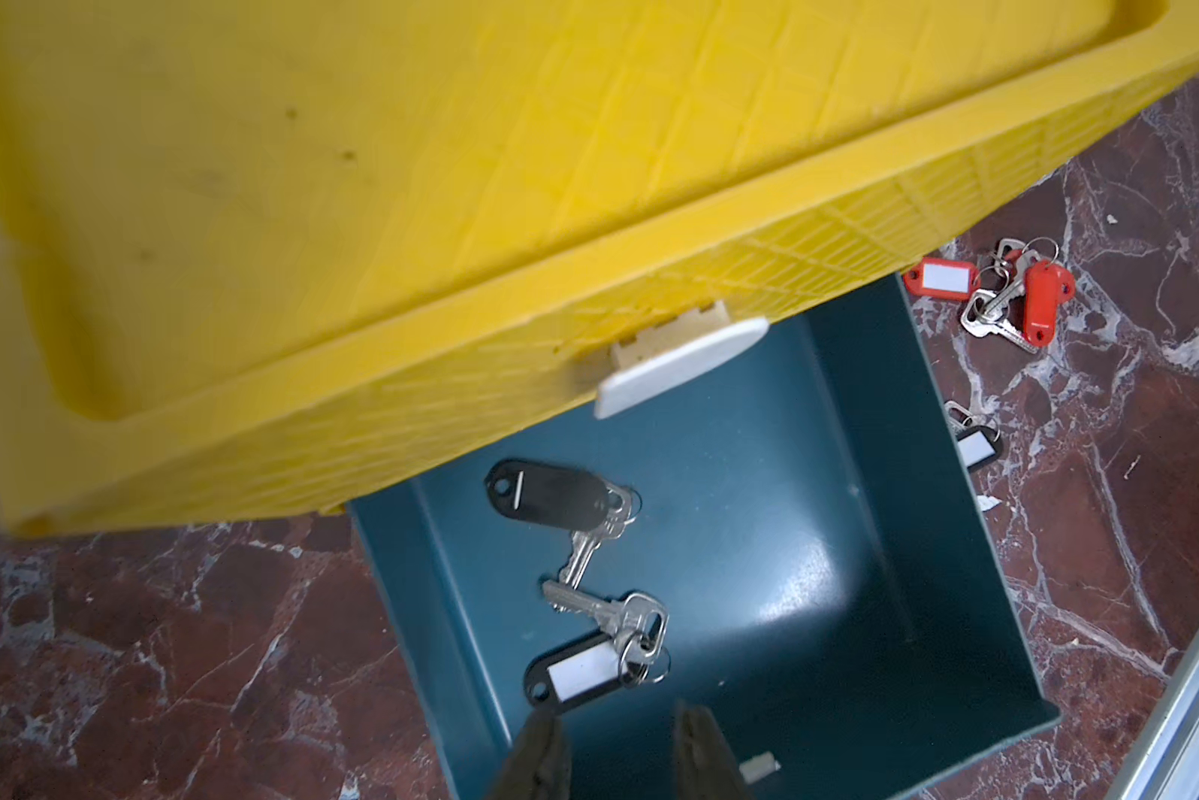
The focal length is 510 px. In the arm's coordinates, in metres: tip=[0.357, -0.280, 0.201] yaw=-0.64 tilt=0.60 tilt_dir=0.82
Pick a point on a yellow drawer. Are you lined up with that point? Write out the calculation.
Yellow drawer: at (299, 242)
Going straight down, the gripper lands at: (598, 620)
Error right in the image ≈ -0.045 m
Error up in the image ≈ 0.072 m
Image right, in the arm's axes = (cos(yaw), sin(yaw)) = (cos(-0.64), sin(-0.64)) = (0.802, -0.597)
Image up, in the arm's axes = (-sin(yaw), cos(yaw)) = (0.597, 0.802)
Move = error right × image right + error up × image up = -0.045 × (0.802, -0.597) + 0.072 × (0.597, 0.802) = (0.007, 0.085) m
Target = tip + move = (0.357, -0.280) + (0.007, 0.085) = (0.364, -0.195) m
Length of the move = √(0.007² + 0.085²) = 0.085 m
Lined up (within 0.02 m)? 0.085 ≥ 0.02, so no
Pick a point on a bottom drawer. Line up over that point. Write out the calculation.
Bottom drawer: at (810, 546)
Going straight down, the gripper lands at: (598, 620)
Error right in the image ≈ 0.092 m
Error up in the image ≈ 0.026 m
Image right, in the arm's axes = (cos(yaw), sin(yaw)) = (cos(-0.64), sin(-0.64)) = (0.802, -0.597)
Image up, in the arm's axes = (-sin(yaw), cos(yaw)) = (0.597, 0.802)
Move = error right × image right + error up × image up = 0.092 × (0.802, -0.597) + 0.026 × (0.597, 0.802) = (0.089, -0.034) m
Target = tip + move = (0.357, -0.280) + (0.089, -0.034) = (0.446, -0.314) m
Length of the move = √(0.089² + (-0.034)²) = 0.095 m
Lined up already (within 0.02 m)? 0.095 ≥ 0.02, so no
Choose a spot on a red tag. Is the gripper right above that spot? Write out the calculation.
Red tag: at (1050, 286)
Going straight down, the gripper lands at: (598, 620)
Error right in the image ≈ 0.284 m
Error up in the image ≈ 0.169 m
Image right, in the arm's axes = (cos(yaw), sin(yaw)) = (cos(-0.64), sin(-0.64)) = (0.802, -0.597)
Image up, in the arm's axes = (-sin(yaw), cos(yaw)) = (0.597, 0.802)
Move = error right × image right + error up × image up = 0.284 × (0.802, -0.597) + 0.169 × (0.597, 0.802) = (0.329, -0.034) m
Target = tip + move = (0.357, -0.280) + (0.329, -0.034) = (0.686, -0.314) m
Length of the move = √(0.329² + (-0.034)²) = 0.331 m
Lined up (within 0.02 m)? 0.331 ≥ 0.02, so no
